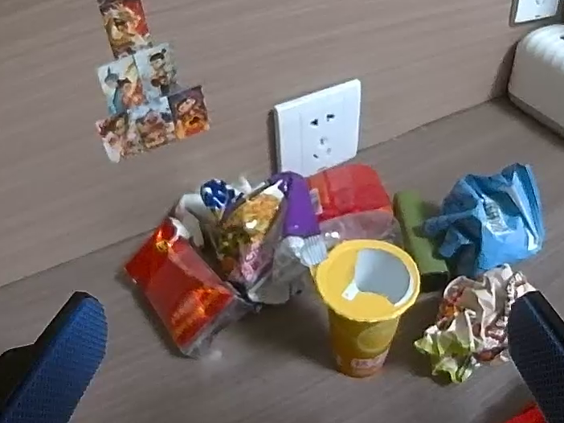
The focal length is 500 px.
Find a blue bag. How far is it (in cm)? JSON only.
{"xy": [485, 223], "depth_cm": 32.0}
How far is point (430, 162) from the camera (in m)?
0.473
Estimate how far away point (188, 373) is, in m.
0.308
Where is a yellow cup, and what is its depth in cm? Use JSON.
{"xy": [369, 281], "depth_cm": 26.3}
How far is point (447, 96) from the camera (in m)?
0.514
